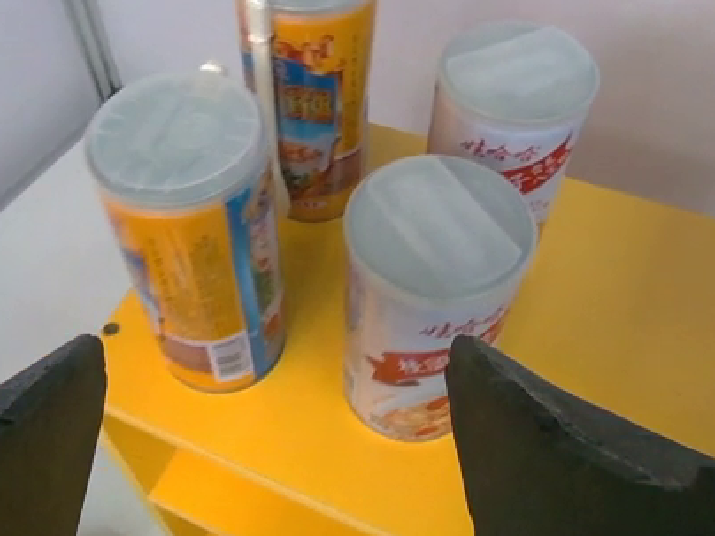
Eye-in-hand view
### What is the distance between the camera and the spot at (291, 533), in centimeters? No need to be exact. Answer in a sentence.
In this image, the depth of the spot at (291, 533) is roughly 45 centimeters.

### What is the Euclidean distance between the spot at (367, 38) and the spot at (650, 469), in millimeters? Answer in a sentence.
In the real scene, the spot at (367, 38) and the spot at (650, 469) are separated by 270 millimeters, point to point.

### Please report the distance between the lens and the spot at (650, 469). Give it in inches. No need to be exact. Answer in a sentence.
The distance from the camera to the spot at (650, 469) is 3 inches.

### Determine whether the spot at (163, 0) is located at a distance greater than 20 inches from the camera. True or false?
true

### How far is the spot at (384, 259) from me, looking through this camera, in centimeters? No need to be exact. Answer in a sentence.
Measured from the camera, the spot at (384, 259) is 24 centimeters away.

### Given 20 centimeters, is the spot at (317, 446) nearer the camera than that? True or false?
false

